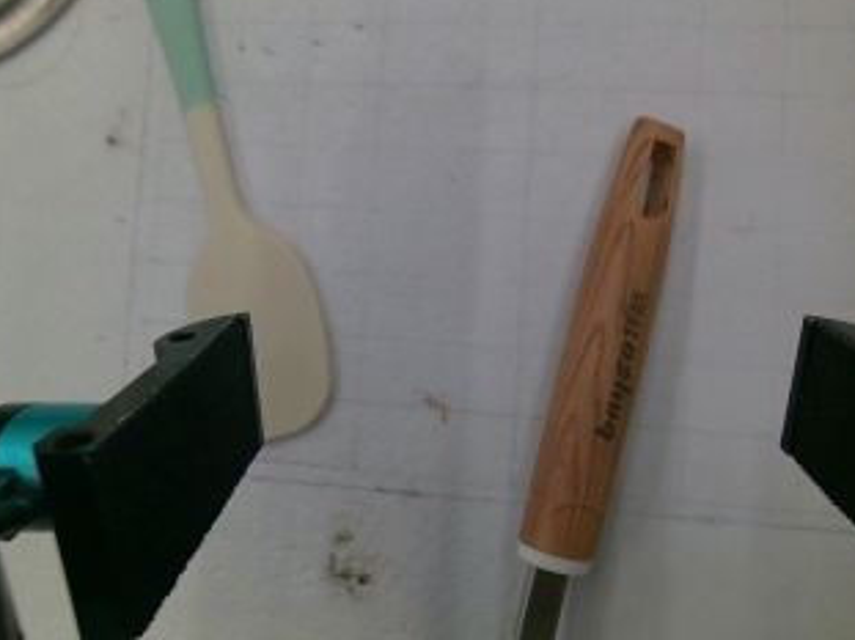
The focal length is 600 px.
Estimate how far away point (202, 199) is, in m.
0.19
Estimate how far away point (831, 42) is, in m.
0.17
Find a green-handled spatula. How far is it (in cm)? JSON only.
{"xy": [248, 276], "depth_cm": 18.7}
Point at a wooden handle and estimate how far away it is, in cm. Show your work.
Pixel: (608, 328)
Opposite edges: (551, 566), (662, 124)
Size in pixels = sqrt((662 - 551)^2 + (566 - 124)^2) = 456 px
Physical size: about 12.0 cm
Distance from the camera = focal length * physical size / size in pixels = 600 * 12.0 / 456 = 15.8 cm
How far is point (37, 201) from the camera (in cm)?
19.7
